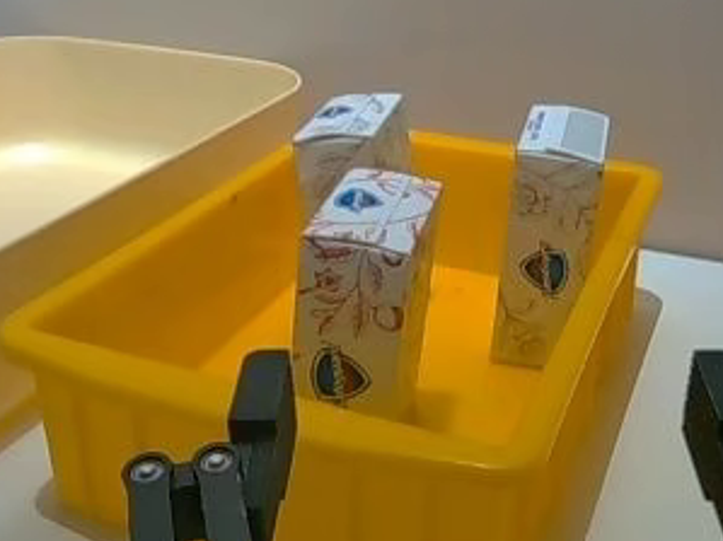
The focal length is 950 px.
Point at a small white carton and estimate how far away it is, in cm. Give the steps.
Pixel: (562, 148)
Edge pixels: (534, 366), (566, 108)
Apparent size = sqrt((566 - 534)^2 + (366 - 108)^2) = 260 px
Physical size: about 11.1 cm
Depth = focal length * physical size / apparent size = 950 * 11.1 / 260 = 40.6 cm
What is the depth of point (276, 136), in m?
0.512
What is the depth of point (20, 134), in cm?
63.2
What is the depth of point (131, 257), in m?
0.350
